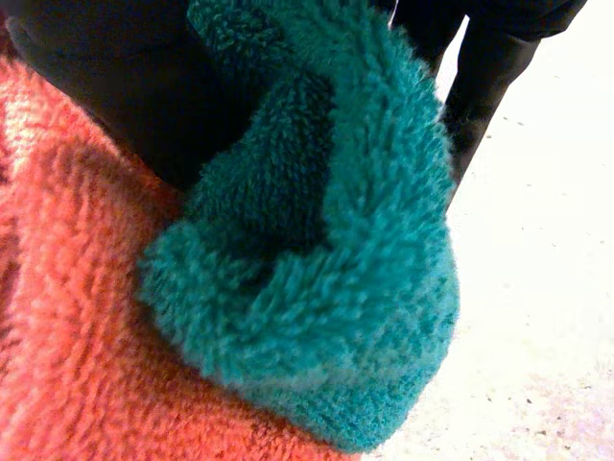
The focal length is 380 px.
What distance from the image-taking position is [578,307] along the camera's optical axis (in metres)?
0.511

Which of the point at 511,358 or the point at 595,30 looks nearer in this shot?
the point at 511,358

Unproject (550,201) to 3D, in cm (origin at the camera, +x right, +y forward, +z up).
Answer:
(35.7, 54.3, 3.8)

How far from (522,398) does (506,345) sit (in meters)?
0.068

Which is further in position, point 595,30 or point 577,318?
point 595,30

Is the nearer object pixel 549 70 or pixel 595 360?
pixel 595 360

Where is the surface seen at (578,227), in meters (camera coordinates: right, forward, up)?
(0.392, 0.533, 0.000)

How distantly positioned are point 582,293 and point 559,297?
0.032 meters

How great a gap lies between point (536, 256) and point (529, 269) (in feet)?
0.071

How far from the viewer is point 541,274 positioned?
1.714ft

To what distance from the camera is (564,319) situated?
20.04 inches

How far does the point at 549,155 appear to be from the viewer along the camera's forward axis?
55.7cm

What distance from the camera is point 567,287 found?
0.517 meters

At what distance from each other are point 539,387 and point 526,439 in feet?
0.222

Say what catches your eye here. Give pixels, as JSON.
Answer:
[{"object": "orange towel", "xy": [67, 336]}, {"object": "teal towel", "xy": [317, 241]}]

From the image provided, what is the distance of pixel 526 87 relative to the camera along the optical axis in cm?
58.1

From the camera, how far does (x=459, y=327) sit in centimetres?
51.3

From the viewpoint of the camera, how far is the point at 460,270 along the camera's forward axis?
52.8 centimetres
